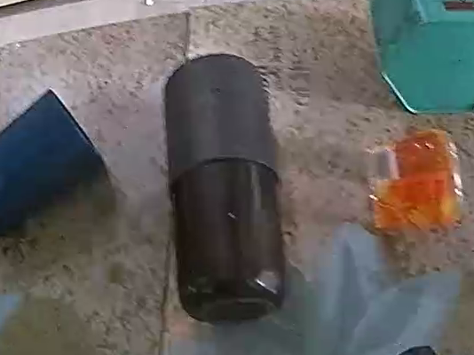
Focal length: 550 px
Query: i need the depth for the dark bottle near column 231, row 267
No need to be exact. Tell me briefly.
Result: Roughly 12 inches from the viewpoint.
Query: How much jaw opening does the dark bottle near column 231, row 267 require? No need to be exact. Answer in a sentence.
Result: I'd say 3 inches.
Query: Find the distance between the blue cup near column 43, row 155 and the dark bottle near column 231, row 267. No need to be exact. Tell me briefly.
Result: Around 7 inches.
